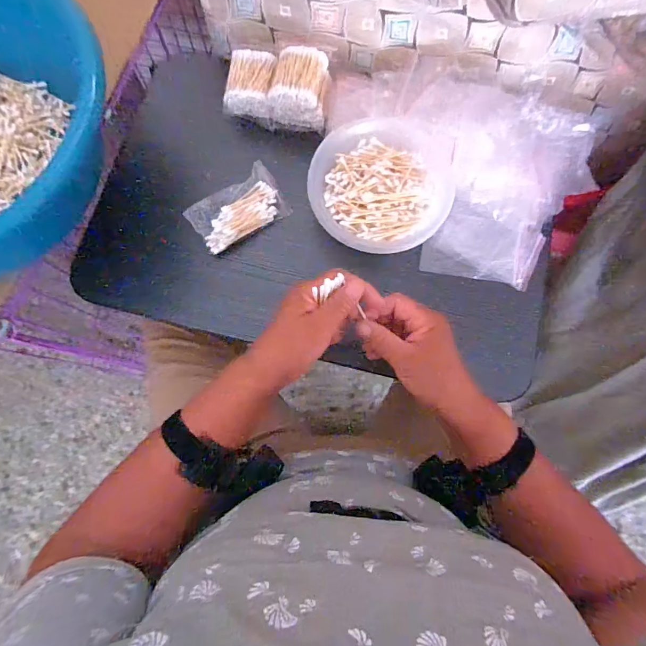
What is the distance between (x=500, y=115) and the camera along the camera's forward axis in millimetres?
467

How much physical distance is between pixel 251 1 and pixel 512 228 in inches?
16.97

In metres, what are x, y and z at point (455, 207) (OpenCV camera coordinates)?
(0.171, -0.149, 0.502)

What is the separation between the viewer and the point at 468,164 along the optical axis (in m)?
0.486

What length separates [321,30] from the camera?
50.1 centimetres

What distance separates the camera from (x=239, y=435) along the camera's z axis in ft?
1.205

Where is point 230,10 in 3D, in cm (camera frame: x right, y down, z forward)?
(-11.7, -39.7, 49.9)

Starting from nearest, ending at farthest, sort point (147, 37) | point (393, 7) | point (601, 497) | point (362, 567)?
point (362, 567)
point (393, 7)
point (147, 37)
point (601, 497)

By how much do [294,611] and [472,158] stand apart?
48.9 centimetres

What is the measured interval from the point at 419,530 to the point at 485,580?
0.047 meters

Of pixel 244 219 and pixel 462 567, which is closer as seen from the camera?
pixel 462 567

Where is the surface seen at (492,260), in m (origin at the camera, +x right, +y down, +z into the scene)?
(0.217, -0.081, 0.502)

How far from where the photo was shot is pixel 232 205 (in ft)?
1.621

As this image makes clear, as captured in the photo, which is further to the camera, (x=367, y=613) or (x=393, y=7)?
(x=393, y=7)

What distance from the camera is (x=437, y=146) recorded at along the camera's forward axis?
1.603 ft

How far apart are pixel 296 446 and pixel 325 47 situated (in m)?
0.498

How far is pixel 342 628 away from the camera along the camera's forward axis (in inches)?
8.36

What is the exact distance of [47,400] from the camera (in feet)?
3.090

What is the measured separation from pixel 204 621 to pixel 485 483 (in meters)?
0.265

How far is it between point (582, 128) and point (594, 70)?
88 mm

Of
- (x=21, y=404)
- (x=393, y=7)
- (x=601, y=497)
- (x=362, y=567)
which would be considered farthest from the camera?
(x=21, y=404)

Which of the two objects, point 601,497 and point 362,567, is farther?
point 601,497

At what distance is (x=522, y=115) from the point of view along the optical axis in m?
0.473
